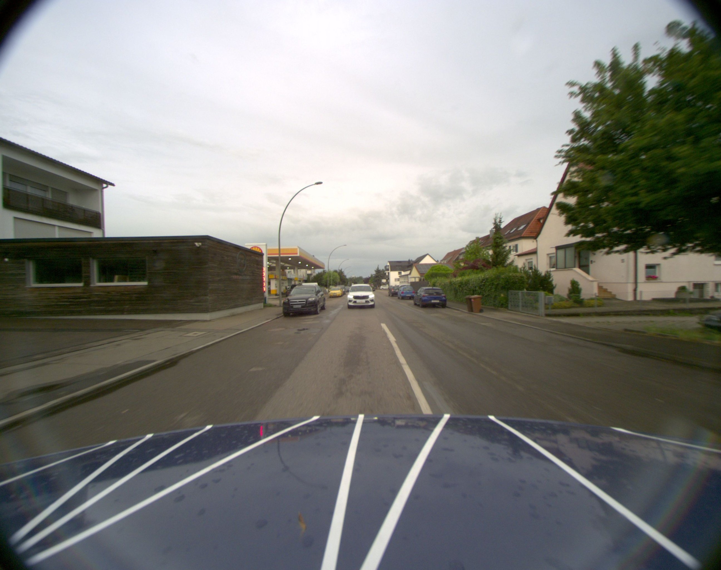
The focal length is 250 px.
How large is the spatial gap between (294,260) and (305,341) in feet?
95.2

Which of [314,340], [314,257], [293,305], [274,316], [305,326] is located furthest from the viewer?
[314,257]

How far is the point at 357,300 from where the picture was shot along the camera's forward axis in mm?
16752

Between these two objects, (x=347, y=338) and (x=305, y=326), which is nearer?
(x=347, y=338)

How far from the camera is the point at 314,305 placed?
45.1 feet

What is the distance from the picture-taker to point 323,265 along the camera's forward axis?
47439 millimetres

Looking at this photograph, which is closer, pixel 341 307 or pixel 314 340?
pixel 314 340

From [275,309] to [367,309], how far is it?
6.29 metres

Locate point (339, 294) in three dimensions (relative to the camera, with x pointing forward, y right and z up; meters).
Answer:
(36.78, -3.27, -0.96)

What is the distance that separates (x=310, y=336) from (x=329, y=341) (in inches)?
51.9

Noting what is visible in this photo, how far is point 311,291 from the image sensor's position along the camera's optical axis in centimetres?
1609

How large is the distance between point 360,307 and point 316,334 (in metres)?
9.53

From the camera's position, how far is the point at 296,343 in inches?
301

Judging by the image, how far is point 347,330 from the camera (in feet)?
31.2

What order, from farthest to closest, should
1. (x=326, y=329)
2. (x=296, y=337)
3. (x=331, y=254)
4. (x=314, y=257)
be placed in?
1. (x=331, y=254)
2. (x=314, y=257)
3. (x=326, y=329)
4. (x=296, y=337)

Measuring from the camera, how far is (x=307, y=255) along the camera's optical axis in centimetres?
3221

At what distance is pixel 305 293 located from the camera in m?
16.9

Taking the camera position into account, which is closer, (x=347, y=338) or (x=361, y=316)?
(x=347, y=338)

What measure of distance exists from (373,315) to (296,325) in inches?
159

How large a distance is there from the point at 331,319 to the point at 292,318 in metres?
2.65

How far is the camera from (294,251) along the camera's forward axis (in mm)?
27885

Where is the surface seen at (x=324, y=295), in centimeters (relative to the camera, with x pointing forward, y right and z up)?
(1722, -256, -50)

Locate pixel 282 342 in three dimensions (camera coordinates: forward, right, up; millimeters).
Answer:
(7968, -2502, -1712)
